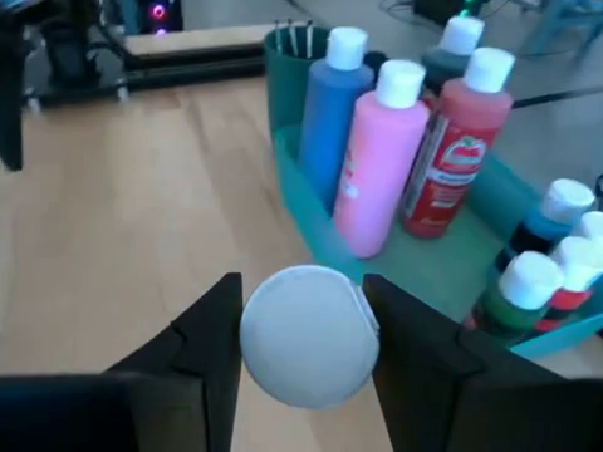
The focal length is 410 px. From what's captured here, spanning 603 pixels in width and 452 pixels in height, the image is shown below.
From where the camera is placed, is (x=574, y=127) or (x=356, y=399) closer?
(x=356, y=399)

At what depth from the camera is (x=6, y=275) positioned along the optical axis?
12.23 inches

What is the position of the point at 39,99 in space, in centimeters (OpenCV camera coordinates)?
(-32.0, -15.5, 47.0)

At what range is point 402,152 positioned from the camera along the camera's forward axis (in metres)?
0.284

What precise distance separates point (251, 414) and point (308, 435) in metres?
0.038

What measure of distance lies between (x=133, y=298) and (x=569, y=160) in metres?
2.291

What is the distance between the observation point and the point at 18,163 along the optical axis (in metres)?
0.224

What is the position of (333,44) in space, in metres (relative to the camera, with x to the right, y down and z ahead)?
(0.023, -0.132, 0.298)

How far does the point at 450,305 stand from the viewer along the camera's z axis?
13.43 inches

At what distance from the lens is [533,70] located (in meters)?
2.790

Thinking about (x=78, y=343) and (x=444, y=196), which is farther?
(x=444, y=196)

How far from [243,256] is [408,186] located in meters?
0.163

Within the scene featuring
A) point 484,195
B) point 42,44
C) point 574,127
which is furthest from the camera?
point 574,127

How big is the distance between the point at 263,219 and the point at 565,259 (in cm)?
23.7

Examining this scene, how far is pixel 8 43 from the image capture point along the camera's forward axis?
223 mm

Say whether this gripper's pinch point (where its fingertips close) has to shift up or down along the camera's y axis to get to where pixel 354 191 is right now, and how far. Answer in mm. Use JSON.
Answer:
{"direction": "up", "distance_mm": 44}

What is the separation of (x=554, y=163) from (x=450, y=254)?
1.988 m

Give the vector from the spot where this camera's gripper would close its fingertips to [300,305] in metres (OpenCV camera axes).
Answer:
(-0.002, -0.001, -0.023)

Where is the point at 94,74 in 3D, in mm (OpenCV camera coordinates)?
(-267, -196, 503)

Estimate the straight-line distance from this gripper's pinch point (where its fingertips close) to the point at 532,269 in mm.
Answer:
184

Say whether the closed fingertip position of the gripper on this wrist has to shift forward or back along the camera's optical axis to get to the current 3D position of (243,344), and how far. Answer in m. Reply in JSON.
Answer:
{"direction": "back", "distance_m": 0.025}

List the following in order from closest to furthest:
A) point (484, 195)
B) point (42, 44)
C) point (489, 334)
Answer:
point (489, 334), point (484, 195), point (42, 44)

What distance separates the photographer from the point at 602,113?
7.999 ft

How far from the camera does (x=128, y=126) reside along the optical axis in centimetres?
47.4

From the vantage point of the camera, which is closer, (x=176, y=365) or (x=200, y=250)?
(x=176, y=365)

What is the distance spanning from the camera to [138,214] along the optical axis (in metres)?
0.375

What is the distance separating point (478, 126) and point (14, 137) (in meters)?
0.306
